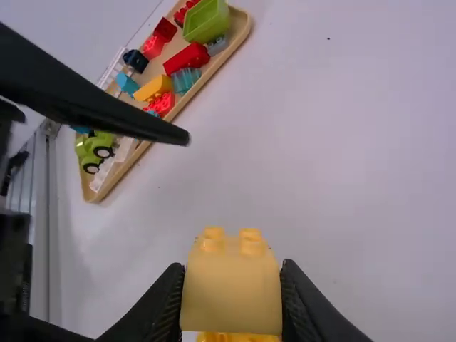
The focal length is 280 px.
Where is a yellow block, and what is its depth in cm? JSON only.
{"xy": [231, 279], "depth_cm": 8.8}
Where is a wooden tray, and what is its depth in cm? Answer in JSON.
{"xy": [241, 21], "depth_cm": 40.4}
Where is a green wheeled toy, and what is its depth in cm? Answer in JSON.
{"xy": [92, 149], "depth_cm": 43.8}
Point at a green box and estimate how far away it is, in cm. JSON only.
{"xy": [206, 21], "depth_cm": 37.3}
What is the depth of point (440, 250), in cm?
17.0
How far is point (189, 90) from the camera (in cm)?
40.0
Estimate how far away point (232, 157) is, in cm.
30.8
